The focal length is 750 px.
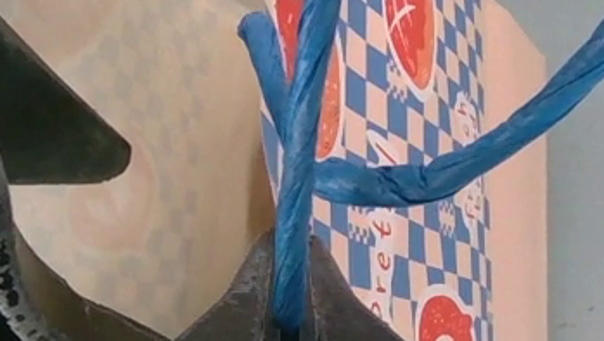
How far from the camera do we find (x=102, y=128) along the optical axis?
0.715 ft

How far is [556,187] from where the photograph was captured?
407 millimetres

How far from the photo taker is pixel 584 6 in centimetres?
43.0

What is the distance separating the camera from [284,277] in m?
0.11

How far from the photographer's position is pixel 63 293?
0.12m

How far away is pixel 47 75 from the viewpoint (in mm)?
198
